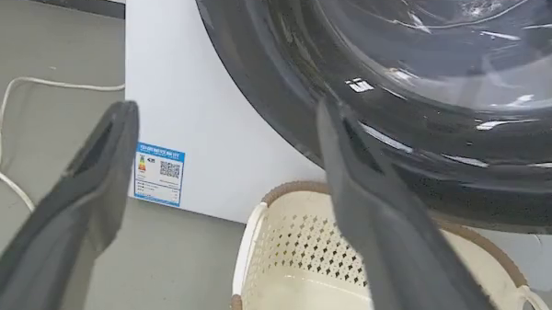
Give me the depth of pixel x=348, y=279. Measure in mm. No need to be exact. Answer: Approximately 643 millimeters.
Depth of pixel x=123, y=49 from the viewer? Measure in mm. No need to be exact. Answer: Approximately 971 millimeters.
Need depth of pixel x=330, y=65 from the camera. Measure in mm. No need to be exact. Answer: Approximately 443 millimeters.
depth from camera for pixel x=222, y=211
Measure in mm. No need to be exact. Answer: Approximately 644 millimeters.
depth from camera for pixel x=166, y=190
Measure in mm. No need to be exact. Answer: Approximately 627 millimeters.
